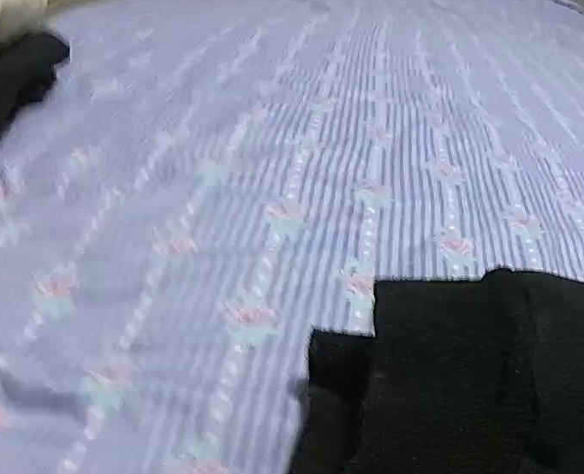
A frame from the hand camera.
Query: Give me the depth of the surface at (501, 97). (in centimetres) Use a full sentence.
Result: The distance from the camera to the surface at (501, 97) is 54.4 cm.
Query: Give me the depth of the surface at (325, 91). (in centimetres) Use a full sentence.
Result: The distance from the camera to the surface at (325, 91) is 47.6 cm.
Query: Give me the depth of the surface at (446, 368). (in centimetres) Use a full sentence.
Result: The distance from the camera to the surface at (446, 368) is 16.2 cm.
